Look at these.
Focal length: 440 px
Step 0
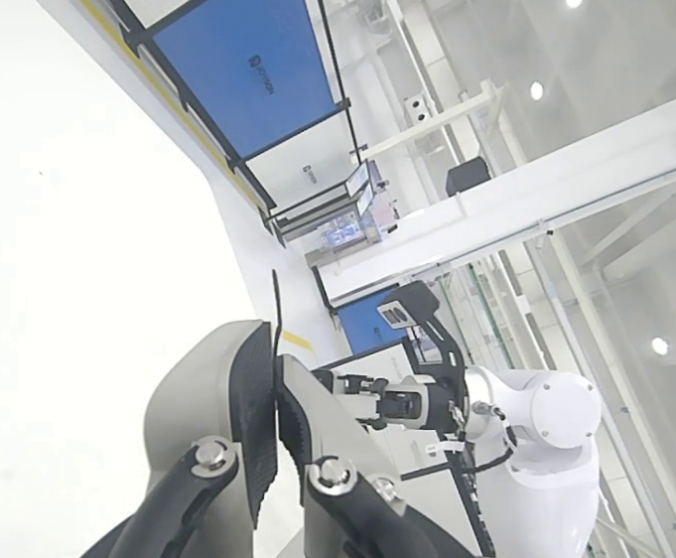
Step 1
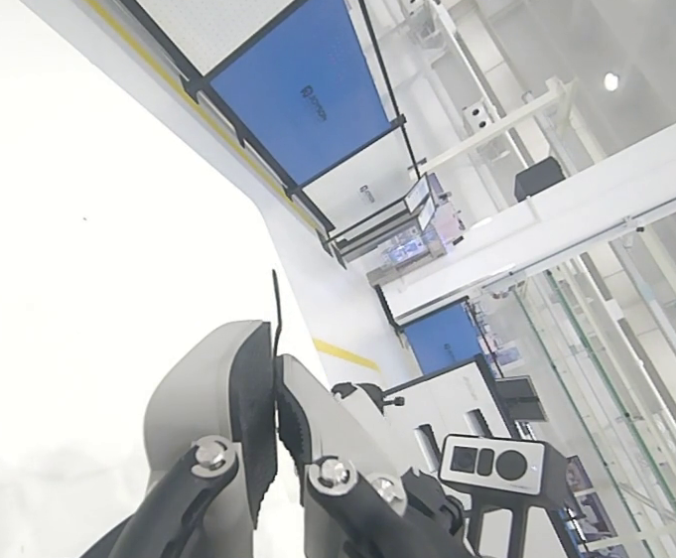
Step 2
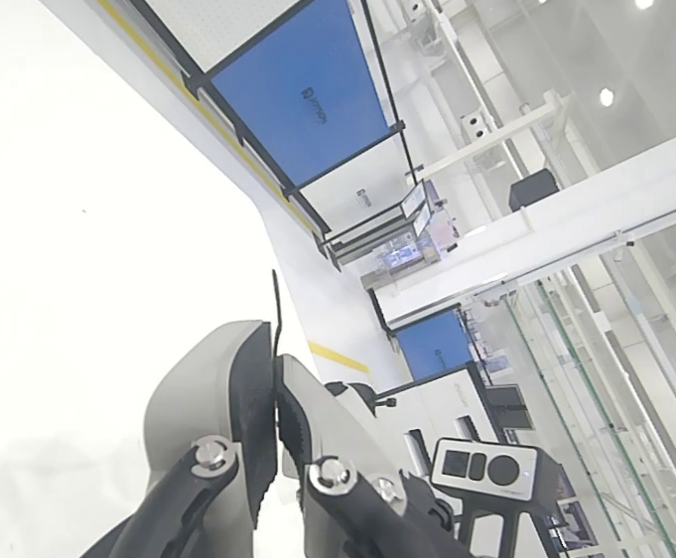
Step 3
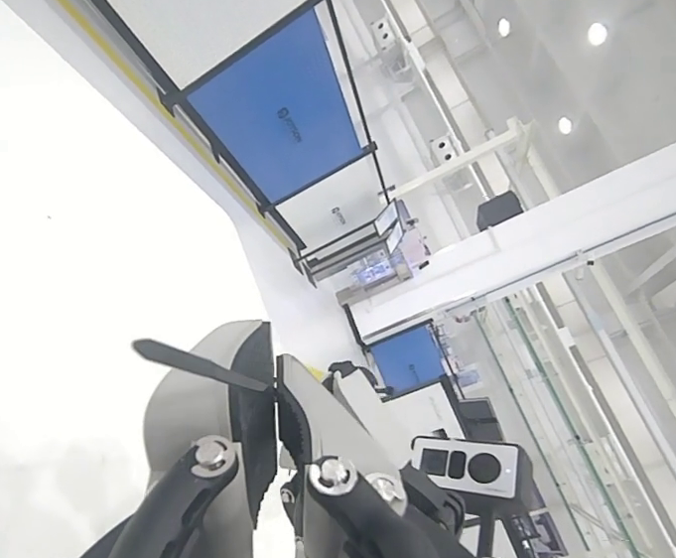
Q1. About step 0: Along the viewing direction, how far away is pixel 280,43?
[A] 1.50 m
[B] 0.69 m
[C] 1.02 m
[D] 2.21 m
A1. D

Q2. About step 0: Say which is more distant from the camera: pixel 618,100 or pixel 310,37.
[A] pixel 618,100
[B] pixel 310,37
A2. A

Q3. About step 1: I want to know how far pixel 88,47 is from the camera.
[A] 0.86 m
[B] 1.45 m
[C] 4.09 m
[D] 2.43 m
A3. B

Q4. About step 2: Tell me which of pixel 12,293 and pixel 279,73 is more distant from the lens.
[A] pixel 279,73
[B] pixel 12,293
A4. A

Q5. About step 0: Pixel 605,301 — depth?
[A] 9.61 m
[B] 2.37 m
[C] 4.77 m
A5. C

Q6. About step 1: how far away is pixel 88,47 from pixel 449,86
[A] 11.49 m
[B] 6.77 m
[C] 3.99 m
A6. C

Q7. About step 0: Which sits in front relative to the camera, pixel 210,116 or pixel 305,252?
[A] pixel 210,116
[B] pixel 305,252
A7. A

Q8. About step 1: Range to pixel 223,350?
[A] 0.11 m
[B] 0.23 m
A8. A

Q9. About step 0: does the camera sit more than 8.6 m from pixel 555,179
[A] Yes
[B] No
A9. B

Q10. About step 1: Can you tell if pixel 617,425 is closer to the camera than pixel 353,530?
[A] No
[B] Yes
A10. A

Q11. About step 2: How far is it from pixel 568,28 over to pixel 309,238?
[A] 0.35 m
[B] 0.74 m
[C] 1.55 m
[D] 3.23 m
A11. D

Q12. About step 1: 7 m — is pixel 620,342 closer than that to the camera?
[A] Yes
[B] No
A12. A

